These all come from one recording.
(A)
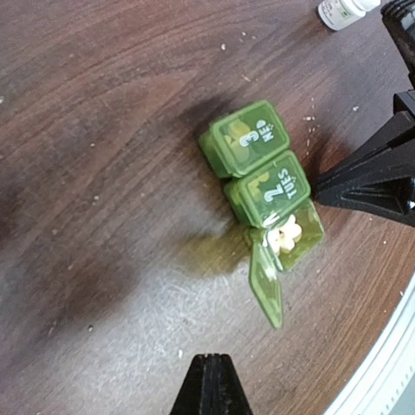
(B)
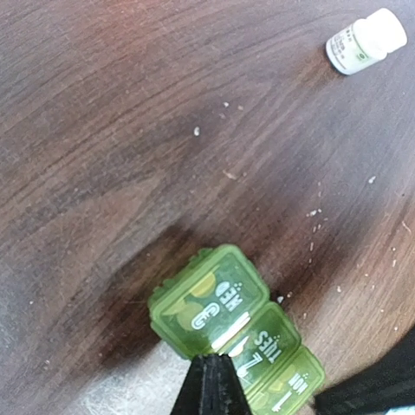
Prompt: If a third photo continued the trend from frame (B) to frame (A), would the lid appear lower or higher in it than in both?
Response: Higher

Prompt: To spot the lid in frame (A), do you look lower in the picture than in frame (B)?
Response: No

